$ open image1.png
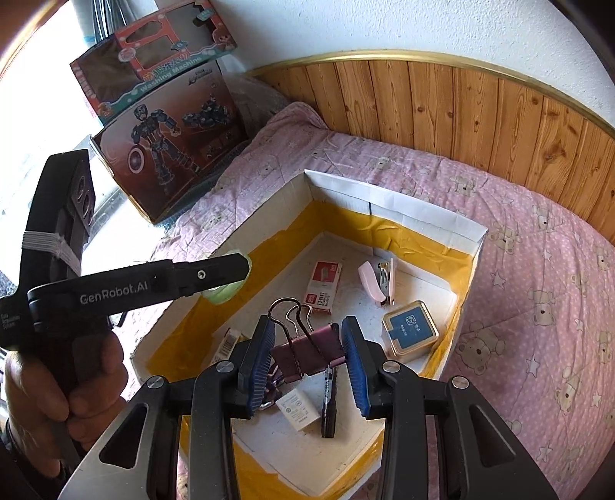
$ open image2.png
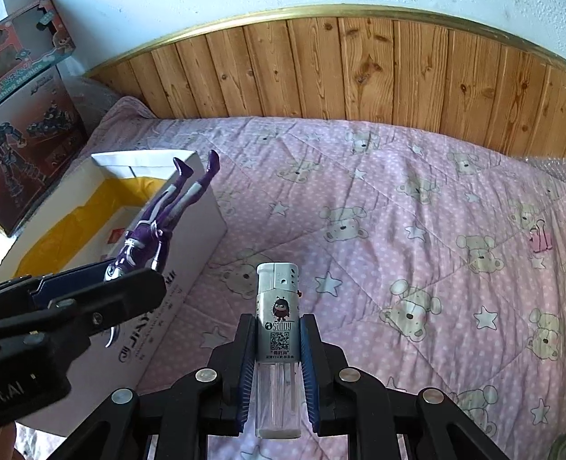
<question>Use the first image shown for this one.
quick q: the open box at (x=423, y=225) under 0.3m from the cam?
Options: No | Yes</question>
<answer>Yes</answer>
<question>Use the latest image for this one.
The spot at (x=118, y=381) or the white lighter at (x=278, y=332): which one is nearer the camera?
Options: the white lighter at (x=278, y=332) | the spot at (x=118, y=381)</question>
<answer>the white lighter at (x=278, y=332)</answer>
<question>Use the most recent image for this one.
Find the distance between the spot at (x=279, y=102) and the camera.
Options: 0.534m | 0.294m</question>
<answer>0.534m</answer>
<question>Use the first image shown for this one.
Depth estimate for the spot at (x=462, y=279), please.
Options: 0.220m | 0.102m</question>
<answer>0.220m</answer>
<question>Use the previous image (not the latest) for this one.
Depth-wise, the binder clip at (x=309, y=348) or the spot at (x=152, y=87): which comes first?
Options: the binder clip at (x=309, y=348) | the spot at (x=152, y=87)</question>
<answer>the binder clip at (x=309, y=348)</answer>
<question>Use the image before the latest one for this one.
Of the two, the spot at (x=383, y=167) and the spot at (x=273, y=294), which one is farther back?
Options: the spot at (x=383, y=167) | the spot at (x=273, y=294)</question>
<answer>the spot at (x=383, y=167)</answer>
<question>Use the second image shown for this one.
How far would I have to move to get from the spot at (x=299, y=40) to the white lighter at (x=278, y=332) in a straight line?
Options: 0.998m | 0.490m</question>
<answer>0.490m</answer>
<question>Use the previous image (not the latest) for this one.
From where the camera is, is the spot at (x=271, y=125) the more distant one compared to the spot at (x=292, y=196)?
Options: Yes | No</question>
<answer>Yes</answer>
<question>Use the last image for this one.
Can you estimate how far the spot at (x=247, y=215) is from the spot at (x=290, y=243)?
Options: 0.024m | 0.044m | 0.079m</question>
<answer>0.079m</answer>
